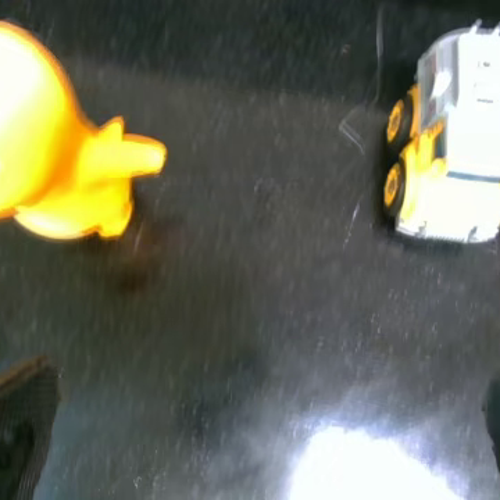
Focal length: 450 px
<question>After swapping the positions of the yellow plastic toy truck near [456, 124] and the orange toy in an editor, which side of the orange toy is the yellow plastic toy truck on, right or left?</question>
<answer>Left.</answer>
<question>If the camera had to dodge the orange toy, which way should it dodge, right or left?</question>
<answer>Right.</answer>
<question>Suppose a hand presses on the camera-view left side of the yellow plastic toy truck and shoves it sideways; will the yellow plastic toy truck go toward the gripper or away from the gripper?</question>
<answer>Away from the gripper.</answer>
